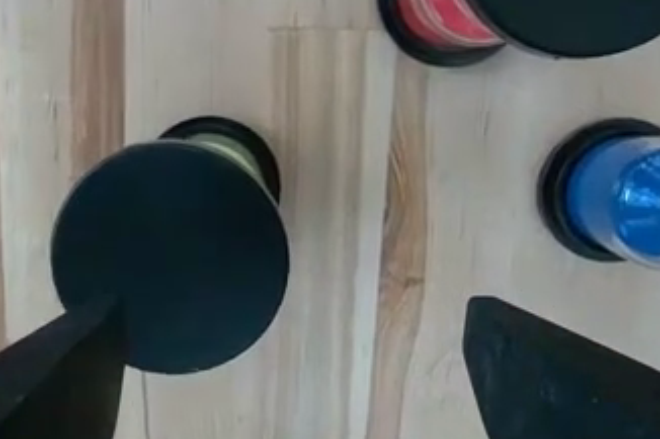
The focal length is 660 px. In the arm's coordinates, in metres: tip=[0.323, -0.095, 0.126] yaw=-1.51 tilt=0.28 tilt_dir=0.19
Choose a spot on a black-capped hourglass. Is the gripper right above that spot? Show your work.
Black-capped hourglass: at (173, 249)
Where the gripper would land: (291, 314)
Error right in the picture ≈ -0.023 m
Error up in the picture ≈ 0.012 m
Picture right, in the arm's axes = (cos(yaw), sin(yaw)) = (cos(-1.51), sin(-1.51)) = (0.061, -0.998)
Picture up, in the arm's axes = (-sin(yaw), cos(yaw)) = (0.998, 0.061)
Move = error right × picture right + error up × picture up = -0.023 × (0.061, -0.998) + 0.012 × (0.998, 0.061) = (0.011, 0.024) m
Goal = tip + move = (0.323, -0.095) + (0.011, 0.024) = (0.334, -0.071) m
Length of the move = √(0.011² + 0.024²) = 0.026 m
Lined up (within 0.02 m)? 0.026 ≥ 0.02, so no
